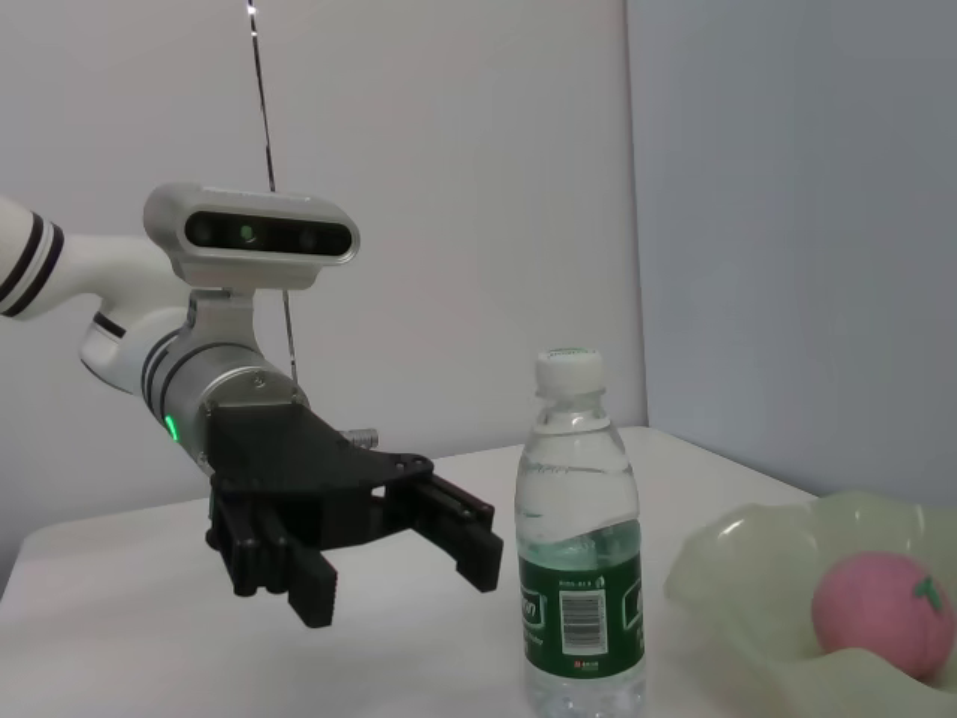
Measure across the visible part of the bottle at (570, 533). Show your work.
Real size ~ 5.8 cm
Opposite edges: (517, 536), (639, 531)
Size in pixels = sqrt((639 - 517)**2 + (536 - 531)**2) = 122 px
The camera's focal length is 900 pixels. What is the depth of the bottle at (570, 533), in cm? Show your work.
Distance from the camera = focal length * real size / size in pixels = 900 * 5.8 / 122 = 42.8 cm
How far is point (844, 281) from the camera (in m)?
0.676
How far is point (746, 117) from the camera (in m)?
0.751
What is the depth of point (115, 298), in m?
0.539
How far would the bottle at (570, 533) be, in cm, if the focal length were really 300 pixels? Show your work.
Distance from the camera = focal length * real size / size in pixels = 300 * 5.8 / 122 = 14.3 cm
